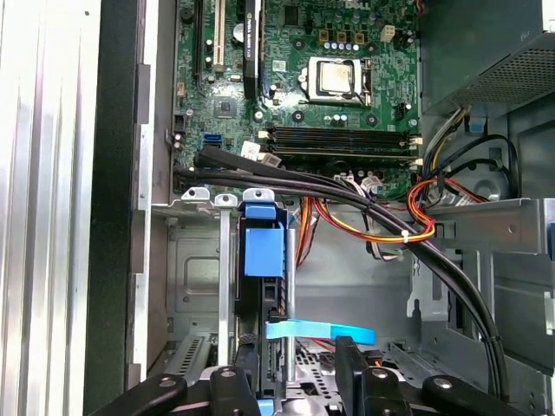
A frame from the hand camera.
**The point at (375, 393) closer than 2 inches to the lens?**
no

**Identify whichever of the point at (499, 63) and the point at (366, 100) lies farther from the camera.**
the point at (366, 100)

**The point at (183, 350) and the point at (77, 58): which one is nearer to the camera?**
the point at (183, 350)

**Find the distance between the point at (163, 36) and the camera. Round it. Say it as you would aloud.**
eleven inches

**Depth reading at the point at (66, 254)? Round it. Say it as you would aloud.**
thirteen inches

